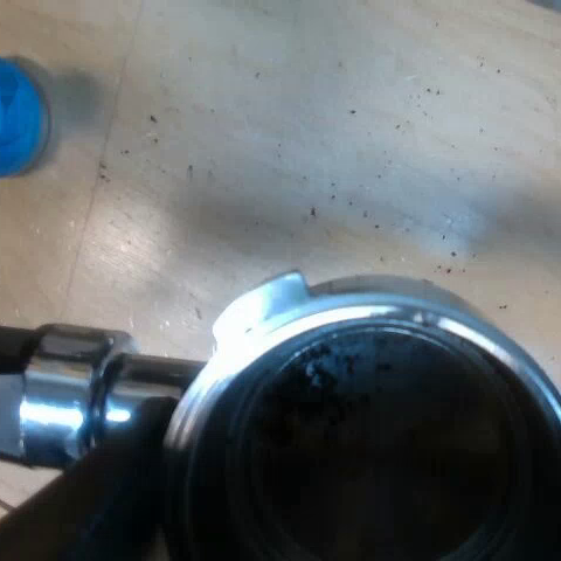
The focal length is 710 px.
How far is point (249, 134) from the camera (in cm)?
28.2
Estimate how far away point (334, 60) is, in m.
0.270
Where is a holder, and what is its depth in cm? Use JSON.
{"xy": [392, 298], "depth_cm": 10.3}
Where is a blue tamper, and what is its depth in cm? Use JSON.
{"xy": [6, 111], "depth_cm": 29.1}
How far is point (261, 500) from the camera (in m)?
0.115
